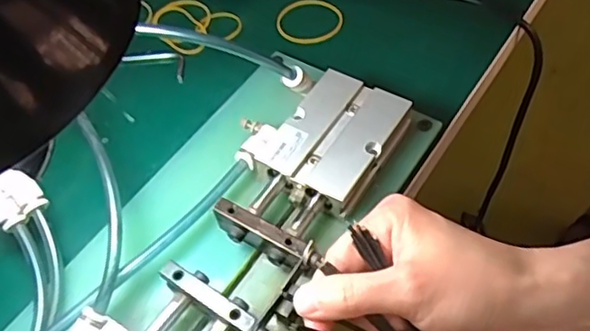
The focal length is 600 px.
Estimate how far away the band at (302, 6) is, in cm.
41.7
